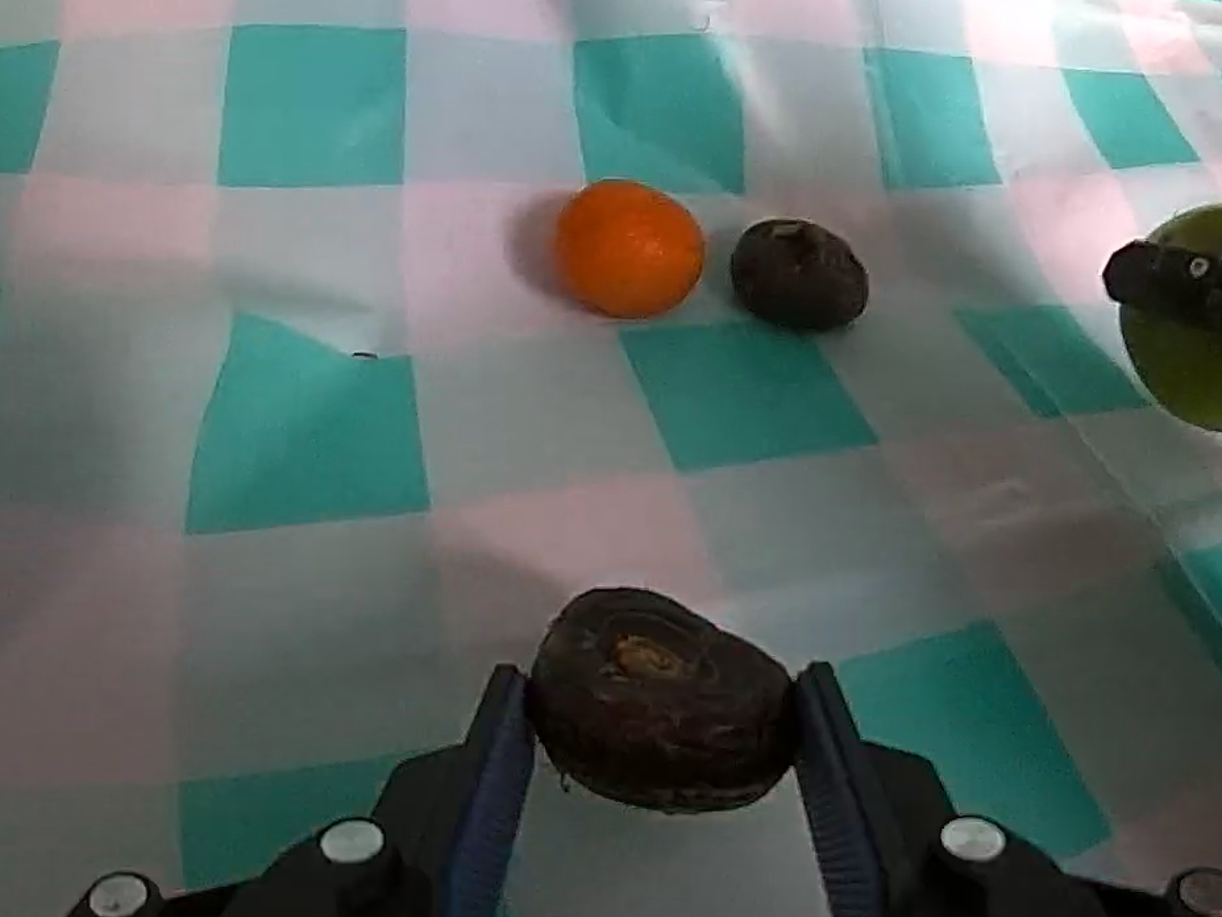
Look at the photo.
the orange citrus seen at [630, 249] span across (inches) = 1.6
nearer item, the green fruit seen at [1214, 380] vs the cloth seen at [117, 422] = cloth
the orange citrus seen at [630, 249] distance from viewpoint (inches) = 8.1
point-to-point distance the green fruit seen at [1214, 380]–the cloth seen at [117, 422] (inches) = 10.1
